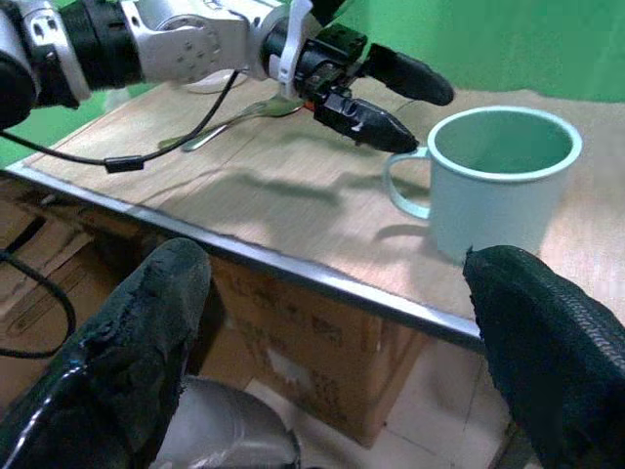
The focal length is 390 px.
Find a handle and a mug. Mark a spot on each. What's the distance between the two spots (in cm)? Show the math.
Handle: pixel (413, 209), depth ≈ 31.4 cm
Mug: pixel (502, 158), depth ≈ 27.7 cm
Offset in the image plane ≈ 6.3 cm
Depth offset = 31.4 - 27.7 = 3.7 cm
Straight-line distance = √(offset in the image plane² + depth offset²) = √(6.3² + 3.7²) = 7.3 cm
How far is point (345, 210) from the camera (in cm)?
34.1
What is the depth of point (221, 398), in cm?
39.1
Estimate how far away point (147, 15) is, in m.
0.269
